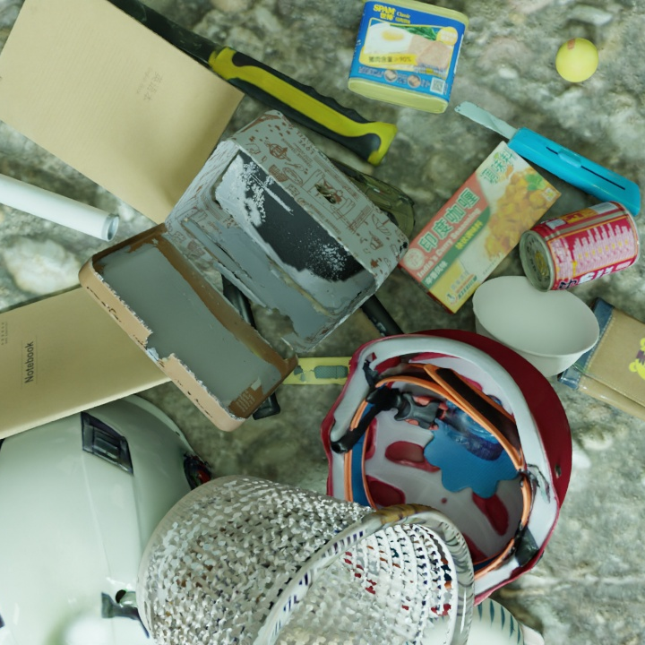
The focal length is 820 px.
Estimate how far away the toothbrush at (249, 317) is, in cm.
77.1
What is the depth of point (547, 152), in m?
0.77
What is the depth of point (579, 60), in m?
0.77
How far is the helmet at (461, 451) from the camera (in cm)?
70.0
